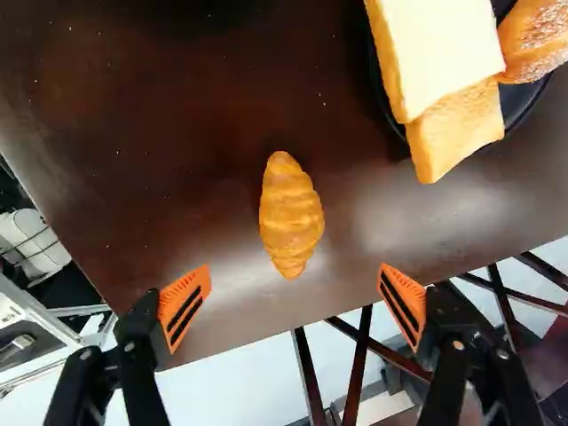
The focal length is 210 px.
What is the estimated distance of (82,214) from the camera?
0.184 m

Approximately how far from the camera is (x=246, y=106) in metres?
0.180

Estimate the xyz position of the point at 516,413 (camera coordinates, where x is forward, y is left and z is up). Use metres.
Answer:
(0.074, -0.085, -0.073)

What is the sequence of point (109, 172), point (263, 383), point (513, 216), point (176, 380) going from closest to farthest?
point (109, 172)
point (513, 216)
point (176, 380)
point (263, 383)

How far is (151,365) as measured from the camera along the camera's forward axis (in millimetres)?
97

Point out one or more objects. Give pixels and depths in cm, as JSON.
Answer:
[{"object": "croissant", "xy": [291, 215], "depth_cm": 19.3}, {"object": "black plate", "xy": [529, 96], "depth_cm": 23.2}, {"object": "dark table", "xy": [133, 169], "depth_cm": 17.9}]

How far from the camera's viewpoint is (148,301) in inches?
4.66

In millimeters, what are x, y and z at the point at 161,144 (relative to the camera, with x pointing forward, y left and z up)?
(177, 111, 67)

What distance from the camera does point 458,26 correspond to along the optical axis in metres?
0.154

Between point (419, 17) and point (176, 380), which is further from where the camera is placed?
point (176, 380)

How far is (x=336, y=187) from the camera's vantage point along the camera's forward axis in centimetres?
23.6

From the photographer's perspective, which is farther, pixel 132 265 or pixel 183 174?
pixel 132 265

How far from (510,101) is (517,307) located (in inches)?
126.49

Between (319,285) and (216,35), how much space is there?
28.5 cm

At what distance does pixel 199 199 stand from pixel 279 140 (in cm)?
9.5

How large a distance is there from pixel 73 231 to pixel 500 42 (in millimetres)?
418

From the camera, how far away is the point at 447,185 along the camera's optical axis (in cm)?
27.5

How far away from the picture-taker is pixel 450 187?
0.910 feet
